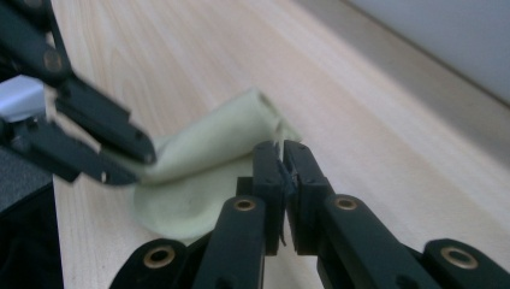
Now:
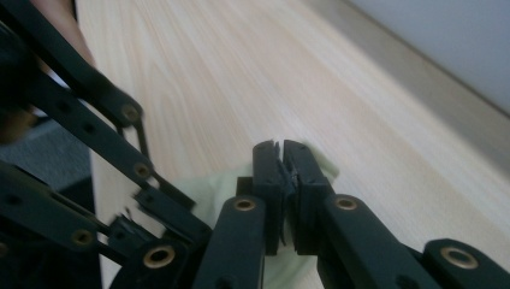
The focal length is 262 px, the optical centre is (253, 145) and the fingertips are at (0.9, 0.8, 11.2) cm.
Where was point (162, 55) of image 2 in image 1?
[124, 41]
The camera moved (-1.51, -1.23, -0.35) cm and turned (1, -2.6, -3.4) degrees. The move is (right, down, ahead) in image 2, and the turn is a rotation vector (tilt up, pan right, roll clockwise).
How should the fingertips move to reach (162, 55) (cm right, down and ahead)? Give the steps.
Same point in image 1: (124, 41)
Lens distortion: small
With the camera's turn undone = (124, 41) rotated by (-1, 2.6, 3.4) degrees = (145, 41)
Shift in x = 145 - 162 = -17 px
Pixels from centre = 145 - 253 = -108 px
Depth = (focal length * move right - pixels from centre * move ahead) / shift = (262 * (-1.51) - (-108) * (-0.35)) / (-17) = (-395.62 - 37.8) / (-17) = -433.42 / (-17) = 25.5 cm
Right of the camera = (x - centre x) * depth / focal length = (162 - 253) * 25.5 / 262 = -8.9 cm
Down from the camera = (y - centre y) * depth / focal length = (55 - 145) * 25.5 / 262 = -8.8 cm
Offset = (right, down, depth) - fingertips = (-8.9, -8.8, 25.5) - (0.9, 0.8, 11.2) = (-9.8, -9.6, 14.3) cm
Between the fingers? no
